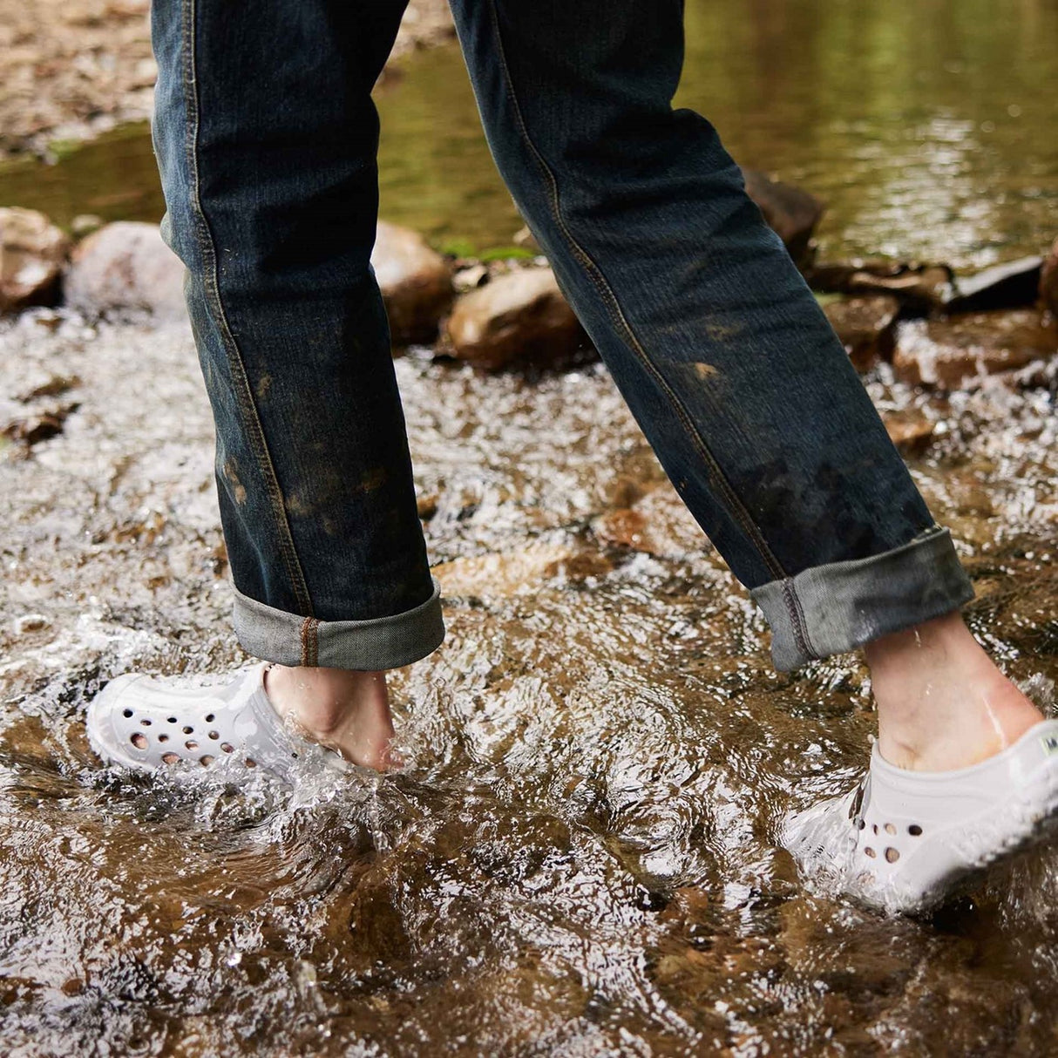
Query: Which of the rolled jeans cuff at pixel (x=863, y=598) and the white rubber clog at pixel (x=196, y=726) is at the greater distance from the camera?
Result: The white rubber clog
